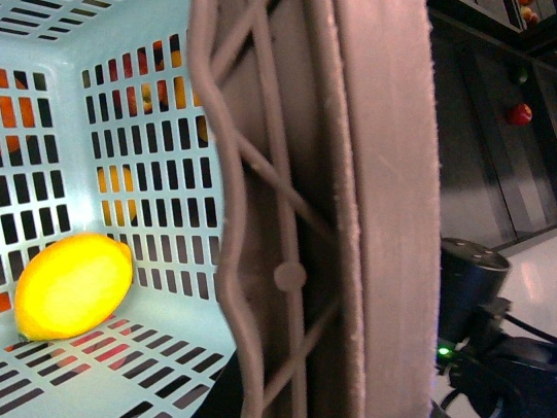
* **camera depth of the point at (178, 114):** 269 millimeters
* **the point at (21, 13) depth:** 248 millimeters
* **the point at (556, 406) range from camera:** 246 millimeters
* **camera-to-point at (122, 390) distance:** 234 millimeters
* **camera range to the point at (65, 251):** 285 millimeters
